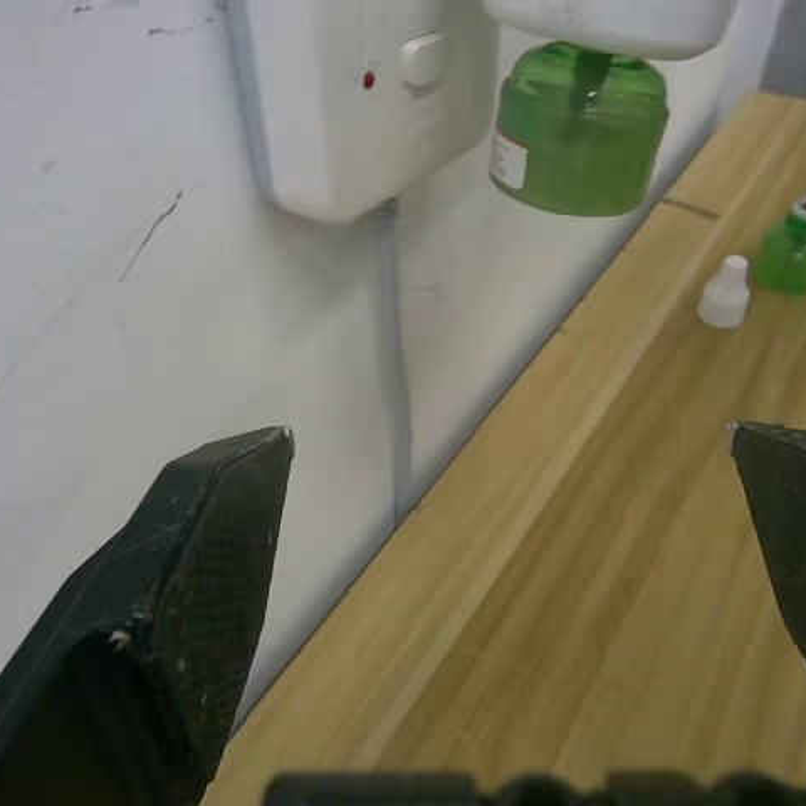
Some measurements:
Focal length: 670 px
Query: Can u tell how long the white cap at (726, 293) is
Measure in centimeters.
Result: A ruler laid along the white cap at (726, 293) would read about 4.5 centimeters.
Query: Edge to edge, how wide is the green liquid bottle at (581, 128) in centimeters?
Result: The breadth of the green liquid bottle at (581, 128) is about 4.3 centimeters.
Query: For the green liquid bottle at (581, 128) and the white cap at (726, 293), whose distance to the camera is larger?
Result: Between the green liquid bottle at (581, 128) and the white cap at (726, 293), the one lying at greater depth is the white cap.
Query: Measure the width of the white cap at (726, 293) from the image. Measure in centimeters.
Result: To grasp the white cap at (726, 293), the gripper must open about 2.8 centimeters.
